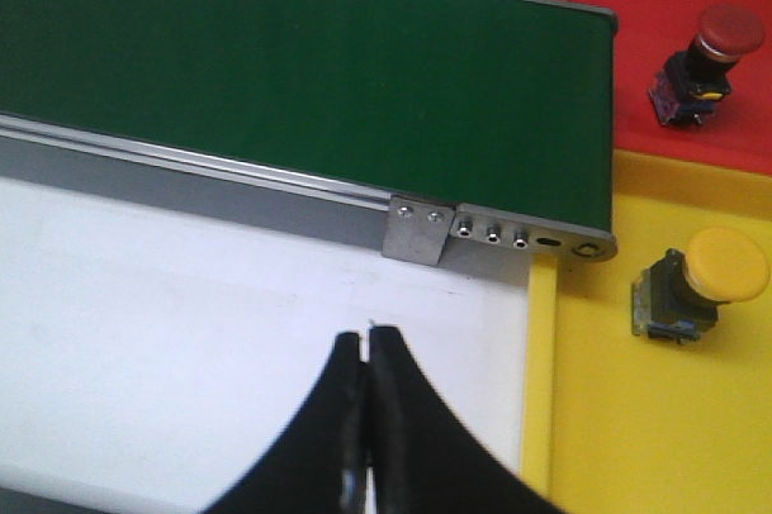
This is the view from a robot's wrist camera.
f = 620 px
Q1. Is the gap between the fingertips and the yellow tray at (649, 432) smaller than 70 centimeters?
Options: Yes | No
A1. Yes

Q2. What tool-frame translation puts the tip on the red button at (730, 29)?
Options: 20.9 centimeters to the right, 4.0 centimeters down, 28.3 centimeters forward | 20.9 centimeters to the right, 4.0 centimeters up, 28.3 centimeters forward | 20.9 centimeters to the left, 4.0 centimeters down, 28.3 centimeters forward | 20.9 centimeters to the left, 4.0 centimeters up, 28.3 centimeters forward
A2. 20.9 centimeters to the right, 4.0 centimeters up, 28.3 centimeters forward

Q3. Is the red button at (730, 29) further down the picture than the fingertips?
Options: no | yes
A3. no

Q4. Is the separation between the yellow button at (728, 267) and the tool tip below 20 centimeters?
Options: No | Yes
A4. No

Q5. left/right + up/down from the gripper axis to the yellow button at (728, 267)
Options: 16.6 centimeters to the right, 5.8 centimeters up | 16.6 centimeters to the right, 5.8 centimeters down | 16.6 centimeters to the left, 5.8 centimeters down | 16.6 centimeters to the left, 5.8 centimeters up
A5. 16.6 centimeters to the right, 5.8 centimeters down

